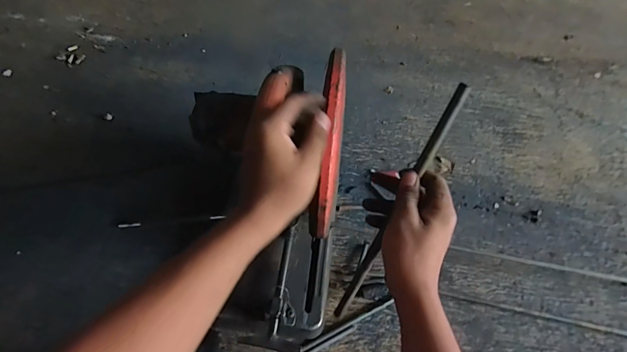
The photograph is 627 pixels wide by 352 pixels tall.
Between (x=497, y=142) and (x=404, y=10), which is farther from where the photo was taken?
(x=404, y=10)

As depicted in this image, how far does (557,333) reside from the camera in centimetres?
80.5

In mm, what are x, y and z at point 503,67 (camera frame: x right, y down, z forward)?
(681, -390, 1340)

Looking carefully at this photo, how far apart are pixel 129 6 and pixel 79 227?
2.996ft

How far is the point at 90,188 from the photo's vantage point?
37.63 inches

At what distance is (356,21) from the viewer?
1425 mm

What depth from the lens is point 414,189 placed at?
36.8 centimetres

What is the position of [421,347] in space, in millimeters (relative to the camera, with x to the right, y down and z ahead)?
(89, 142, 308)

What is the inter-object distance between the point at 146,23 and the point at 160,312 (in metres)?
1.33

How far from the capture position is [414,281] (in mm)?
327

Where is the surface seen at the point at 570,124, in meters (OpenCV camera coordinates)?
(0.812, -0.164, 1.180)

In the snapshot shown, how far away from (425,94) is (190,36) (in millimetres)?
833

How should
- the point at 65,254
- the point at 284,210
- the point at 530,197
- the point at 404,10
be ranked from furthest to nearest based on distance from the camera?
the point at 404,10
the point at 530,197
the point at 65,254
the point at 284,210

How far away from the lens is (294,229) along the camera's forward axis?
81.6 cm

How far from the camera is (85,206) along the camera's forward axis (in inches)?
36.66

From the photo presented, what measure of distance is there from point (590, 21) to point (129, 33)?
5.995 feet

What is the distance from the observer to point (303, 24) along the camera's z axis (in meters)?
1.39

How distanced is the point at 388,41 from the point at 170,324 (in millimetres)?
1312

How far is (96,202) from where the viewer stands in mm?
940

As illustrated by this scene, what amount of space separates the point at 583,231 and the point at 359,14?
104.7 centimetres

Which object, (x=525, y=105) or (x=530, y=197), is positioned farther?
(x=525, y=105)

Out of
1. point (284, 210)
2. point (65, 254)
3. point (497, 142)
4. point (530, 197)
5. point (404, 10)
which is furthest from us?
point (404, 10)
